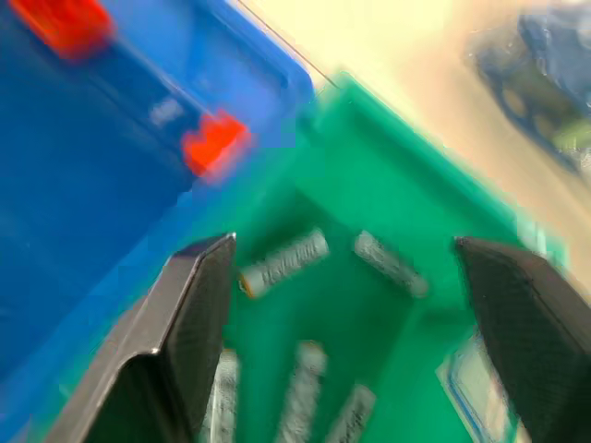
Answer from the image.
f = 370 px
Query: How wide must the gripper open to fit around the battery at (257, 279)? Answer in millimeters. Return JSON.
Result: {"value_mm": 14}
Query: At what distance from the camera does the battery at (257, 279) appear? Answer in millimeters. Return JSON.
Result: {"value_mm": 171}
